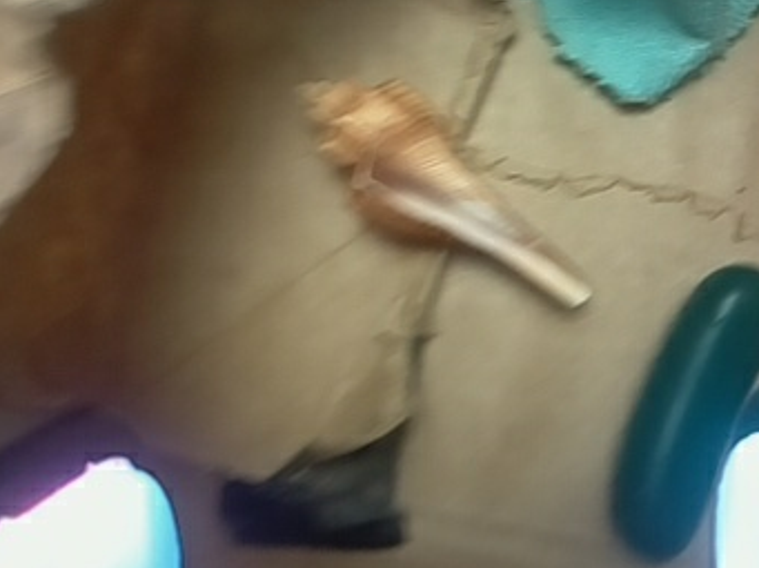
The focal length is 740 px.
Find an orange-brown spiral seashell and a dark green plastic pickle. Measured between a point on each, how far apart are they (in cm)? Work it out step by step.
Orange-brown spiral seashell: pixel (424, 185), depth ≈ 18.0 cm
Dark green plastic pickle: pixel (693, 408), depth ≈ 17.3 cm
Difference in the image plane ≈ 8.3 cm
Depth difference = 18.0 - 17.3 = 0.7 cm
Total distance = sqrt(difference in the image plane^2 + depth difference^2) = sqrt(8.3^2 + 0.7^2) = 8.3 cm
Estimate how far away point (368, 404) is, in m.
0.184
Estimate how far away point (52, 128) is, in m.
0.111
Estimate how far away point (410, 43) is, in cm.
20.8
